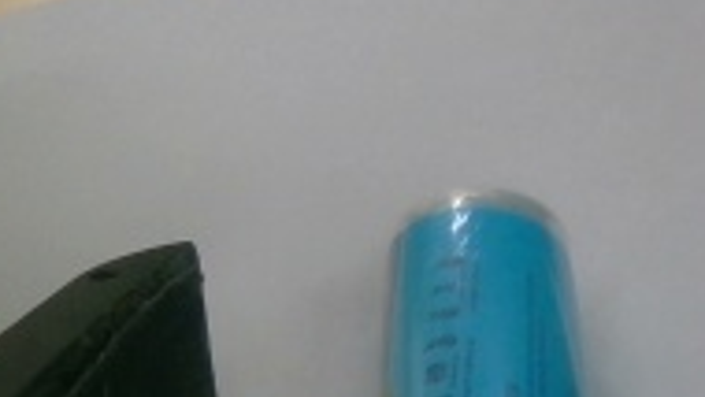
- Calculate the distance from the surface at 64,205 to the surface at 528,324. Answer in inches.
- Somewhere around 7.9 inches.
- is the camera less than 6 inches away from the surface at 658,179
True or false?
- False.
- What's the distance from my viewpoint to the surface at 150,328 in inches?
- Roughly 3.2 inches from the viewpoint.
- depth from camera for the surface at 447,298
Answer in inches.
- That's 8.4 inches.
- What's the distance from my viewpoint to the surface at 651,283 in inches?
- 11.1 inches from the camera.
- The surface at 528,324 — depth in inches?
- That's 8.2 inches.
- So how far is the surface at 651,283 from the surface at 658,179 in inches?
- About 2.3 inches, straight-line.
